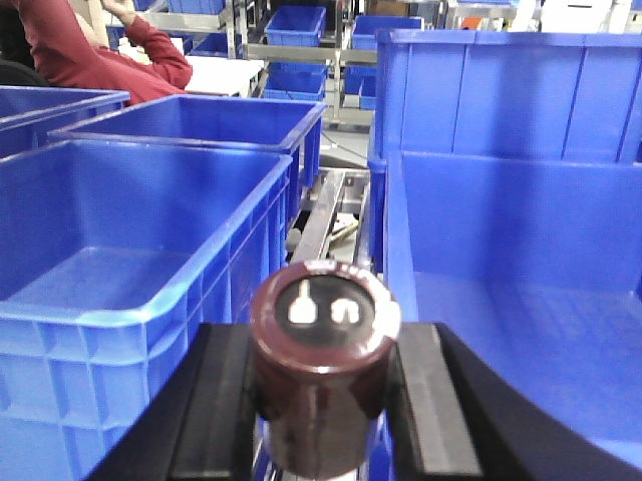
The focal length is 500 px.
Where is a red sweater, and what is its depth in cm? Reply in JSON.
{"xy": [65, 59], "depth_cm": 111.6}
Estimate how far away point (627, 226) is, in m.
0.60
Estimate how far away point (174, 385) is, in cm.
8.9
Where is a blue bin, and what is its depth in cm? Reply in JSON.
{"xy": [36, 115], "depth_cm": 78.4}
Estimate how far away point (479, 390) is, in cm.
8.5
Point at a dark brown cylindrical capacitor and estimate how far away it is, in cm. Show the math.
Location: (326, 321)
Edges: (254, 355), (384, 383)
Apparent size = sqrt((384 - 254)^2 + (383 - 355)^2) = 133 px
Physical size: about 2.6 cm
Distance = focal length * physical size / apparent size = 500 * 2.6 / 133 = 9.8 cm
